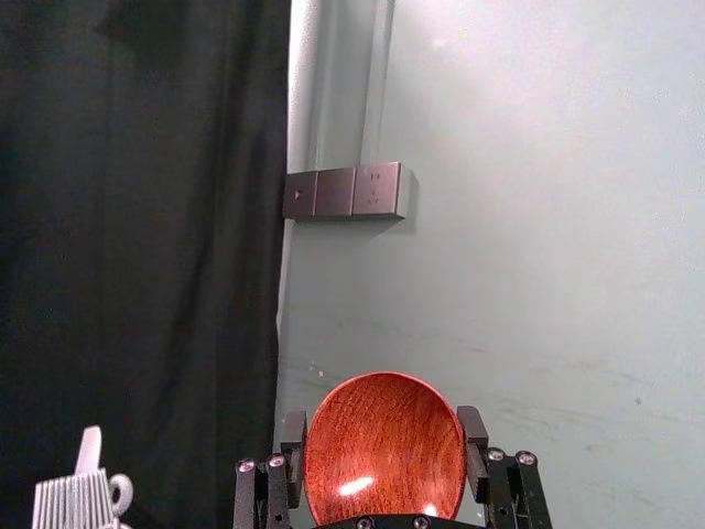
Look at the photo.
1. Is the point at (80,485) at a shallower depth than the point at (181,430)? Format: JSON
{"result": true}
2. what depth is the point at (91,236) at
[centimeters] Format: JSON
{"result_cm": 69.3}
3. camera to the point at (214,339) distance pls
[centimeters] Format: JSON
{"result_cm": 81.9}
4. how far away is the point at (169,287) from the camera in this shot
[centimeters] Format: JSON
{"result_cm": 76.9}
